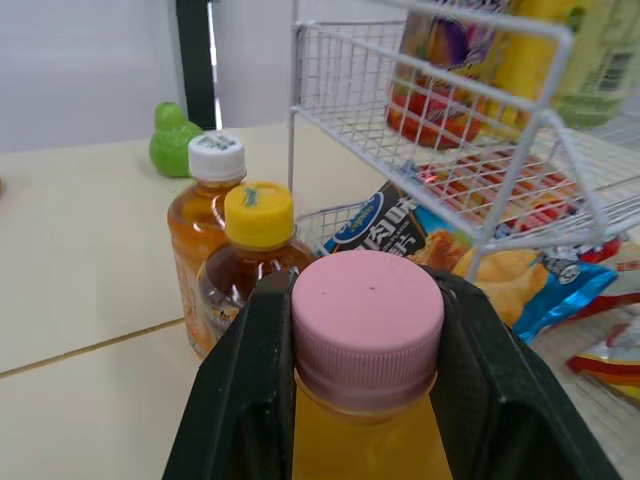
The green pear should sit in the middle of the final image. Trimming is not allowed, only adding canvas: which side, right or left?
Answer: Left
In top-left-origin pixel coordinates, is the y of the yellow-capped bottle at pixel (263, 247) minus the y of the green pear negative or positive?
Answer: Positive
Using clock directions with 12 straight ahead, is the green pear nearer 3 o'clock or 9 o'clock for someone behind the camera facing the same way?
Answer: 9 o'clock
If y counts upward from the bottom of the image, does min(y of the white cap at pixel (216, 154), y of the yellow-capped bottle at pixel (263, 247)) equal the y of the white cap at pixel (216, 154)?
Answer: No
